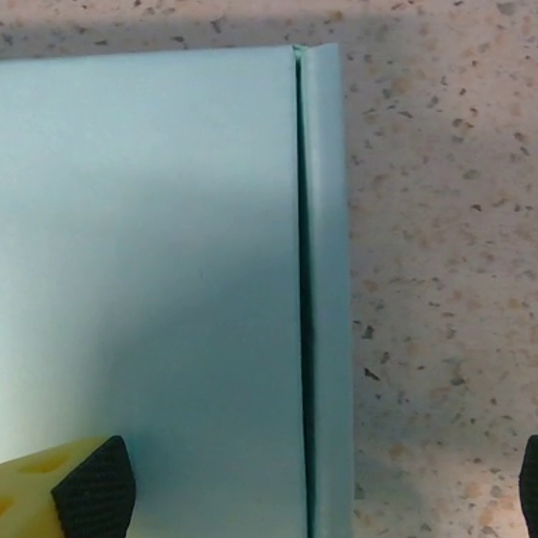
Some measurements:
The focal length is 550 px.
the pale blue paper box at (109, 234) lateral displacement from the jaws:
Left: 1.6 inches.
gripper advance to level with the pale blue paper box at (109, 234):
1.0 inches.
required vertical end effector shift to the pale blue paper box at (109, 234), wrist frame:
Up: 1.2 inches.
